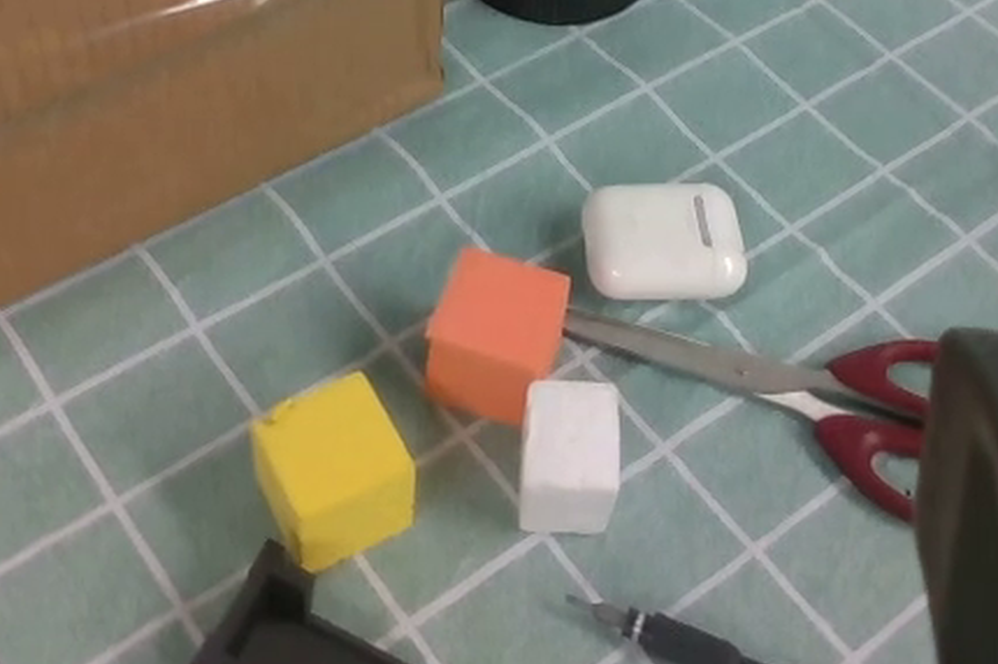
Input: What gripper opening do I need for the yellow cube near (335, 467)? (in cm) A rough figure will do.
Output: I'd say 4 cm.
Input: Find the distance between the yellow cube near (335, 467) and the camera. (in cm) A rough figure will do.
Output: Close to 39 cm.
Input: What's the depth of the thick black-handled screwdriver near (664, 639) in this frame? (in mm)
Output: 393 mm, roughly.
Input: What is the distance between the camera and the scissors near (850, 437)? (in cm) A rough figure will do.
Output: It's about 44 cm away.
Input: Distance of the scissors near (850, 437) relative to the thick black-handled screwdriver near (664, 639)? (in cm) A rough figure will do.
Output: Just about 9 cm.
